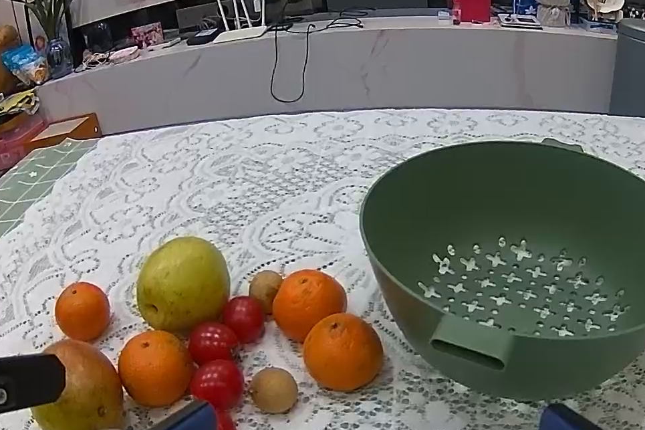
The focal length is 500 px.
If the camera were centred on the green colander and should pan to centre the orange at <344, 352>, which pan direction would be an error, left or right?
A: left
B: right
B
If the camera swivels sideways, in which direction, left or right, is the green colander lost before it is ever centred?
A: left
B: right
A
If the photo were rotated 90 degrees clockwise, which would be further right: the orange at <344, 352> or the green colander?
A: the orange
B: the green colander
B
